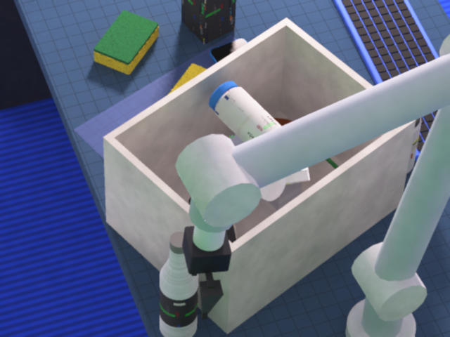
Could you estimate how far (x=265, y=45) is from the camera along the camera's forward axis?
9.765ft

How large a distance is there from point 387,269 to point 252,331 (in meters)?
0.285

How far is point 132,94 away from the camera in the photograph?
124.79 inches

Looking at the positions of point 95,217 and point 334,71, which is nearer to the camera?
point 334,71

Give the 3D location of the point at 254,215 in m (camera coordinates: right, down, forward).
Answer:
(0.049, 0.080, 3.002)

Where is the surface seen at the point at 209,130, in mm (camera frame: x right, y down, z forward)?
(-27, -64, 3020)

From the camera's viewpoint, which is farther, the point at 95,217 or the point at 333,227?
the point at 95,217

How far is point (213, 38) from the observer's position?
325.4 cm

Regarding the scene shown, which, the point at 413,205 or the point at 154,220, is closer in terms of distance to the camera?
the point at 413,205

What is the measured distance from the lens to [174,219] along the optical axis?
2.778 m

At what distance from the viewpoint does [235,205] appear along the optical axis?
2332 mm

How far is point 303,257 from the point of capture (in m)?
2.879

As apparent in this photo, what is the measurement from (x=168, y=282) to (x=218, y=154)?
17.81 inches

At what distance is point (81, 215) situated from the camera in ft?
12.700

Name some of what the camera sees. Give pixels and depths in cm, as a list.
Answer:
- jar (241, 111): 286.6 cm
- bottle (178, 293): 273.9 cm

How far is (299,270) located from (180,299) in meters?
0.243

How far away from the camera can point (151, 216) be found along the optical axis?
2.837 metres

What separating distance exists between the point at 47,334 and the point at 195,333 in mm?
885
